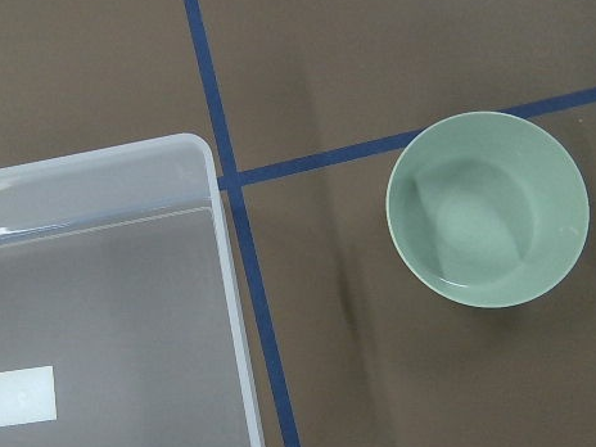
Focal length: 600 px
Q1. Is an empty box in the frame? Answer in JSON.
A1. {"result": true}

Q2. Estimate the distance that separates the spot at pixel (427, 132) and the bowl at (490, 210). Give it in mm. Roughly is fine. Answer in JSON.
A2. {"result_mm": 75}

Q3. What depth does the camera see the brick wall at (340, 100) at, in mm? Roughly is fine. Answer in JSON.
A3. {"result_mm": null}

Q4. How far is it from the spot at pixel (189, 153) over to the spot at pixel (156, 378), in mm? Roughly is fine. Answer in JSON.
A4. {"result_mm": 156}

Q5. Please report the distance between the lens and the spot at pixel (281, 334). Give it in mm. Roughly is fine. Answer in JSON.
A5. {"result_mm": 393}

